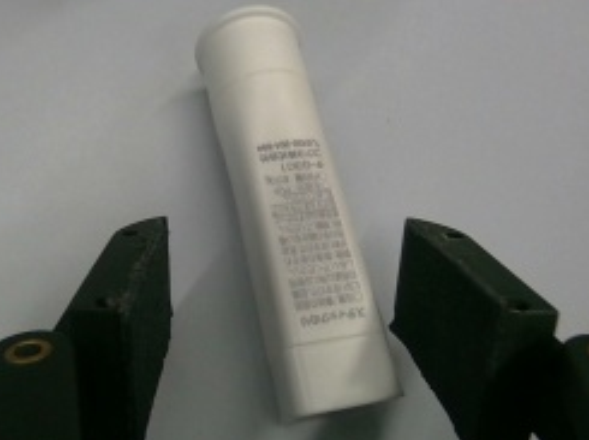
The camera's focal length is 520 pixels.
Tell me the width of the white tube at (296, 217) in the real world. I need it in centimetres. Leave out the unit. 2.1
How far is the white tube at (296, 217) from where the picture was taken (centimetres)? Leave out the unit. 10.0
